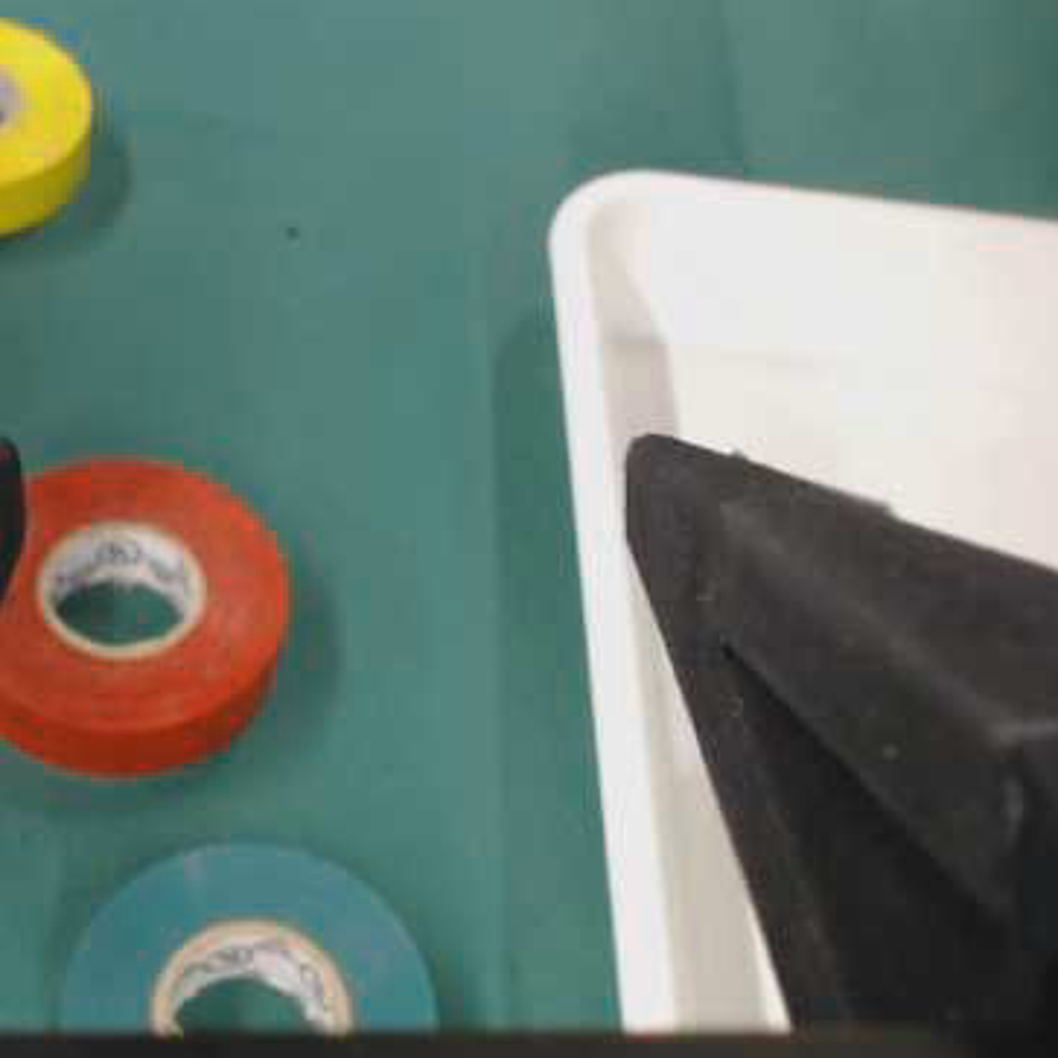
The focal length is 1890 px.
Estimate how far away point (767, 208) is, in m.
0.48
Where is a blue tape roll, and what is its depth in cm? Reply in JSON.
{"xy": [211, 916], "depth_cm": 35.5}
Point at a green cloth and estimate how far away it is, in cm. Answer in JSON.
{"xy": [365, 24], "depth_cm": 56.3}
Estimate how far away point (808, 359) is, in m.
0.50
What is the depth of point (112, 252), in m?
0.48
